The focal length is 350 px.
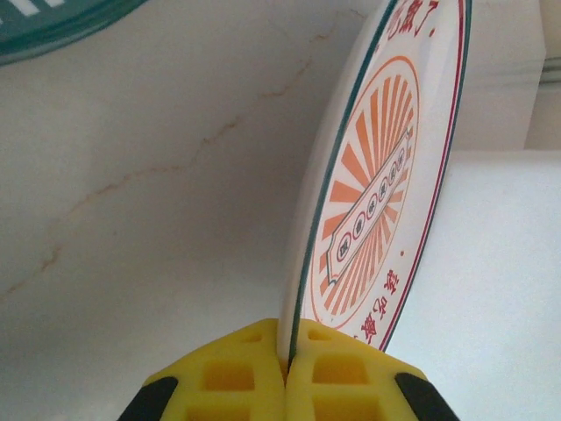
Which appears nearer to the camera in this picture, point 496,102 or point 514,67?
point 496,102

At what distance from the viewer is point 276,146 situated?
0.127 m

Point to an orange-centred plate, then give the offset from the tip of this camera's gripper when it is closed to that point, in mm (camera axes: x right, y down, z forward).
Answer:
(386,194), offset (45, -42, 59)

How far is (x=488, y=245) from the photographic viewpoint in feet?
0.636

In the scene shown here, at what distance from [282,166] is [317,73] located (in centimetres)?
4.1

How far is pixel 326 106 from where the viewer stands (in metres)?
0.144

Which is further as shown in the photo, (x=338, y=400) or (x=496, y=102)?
(x=496, y=102)

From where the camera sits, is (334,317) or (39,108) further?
(334,317)

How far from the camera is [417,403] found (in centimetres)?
5.5

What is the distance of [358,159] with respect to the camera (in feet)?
0.386

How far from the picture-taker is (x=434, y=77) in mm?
157

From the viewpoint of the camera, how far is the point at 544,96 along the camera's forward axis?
1.765 ft

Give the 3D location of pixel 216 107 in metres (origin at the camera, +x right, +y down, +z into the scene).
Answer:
(-0.020, -0.031, 0.106)

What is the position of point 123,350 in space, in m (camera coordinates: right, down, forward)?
(-0.044, 0.039, 0.096)

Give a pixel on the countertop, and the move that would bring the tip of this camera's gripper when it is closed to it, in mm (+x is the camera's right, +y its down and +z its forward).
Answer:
[159, 202], offset (-36, -37, 3)

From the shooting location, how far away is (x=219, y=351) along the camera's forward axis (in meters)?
0.074

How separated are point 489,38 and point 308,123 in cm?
25.3

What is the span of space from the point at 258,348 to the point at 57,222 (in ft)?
0.178

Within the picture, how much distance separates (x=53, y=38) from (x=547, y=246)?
21.9 cm
